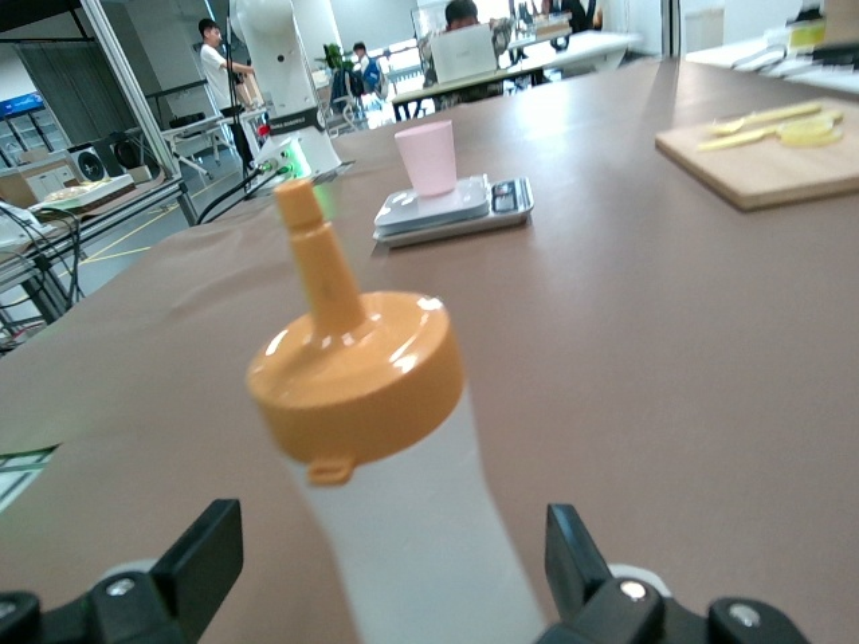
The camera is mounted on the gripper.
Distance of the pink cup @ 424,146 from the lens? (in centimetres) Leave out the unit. 64.7
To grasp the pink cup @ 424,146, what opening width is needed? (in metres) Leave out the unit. 0.064
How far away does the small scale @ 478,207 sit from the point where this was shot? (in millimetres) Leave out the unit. 621
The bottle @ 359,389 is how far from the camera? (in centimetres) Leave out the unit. 11.0
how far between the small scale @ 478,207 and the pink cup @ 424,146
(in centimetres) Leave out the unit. 10.7
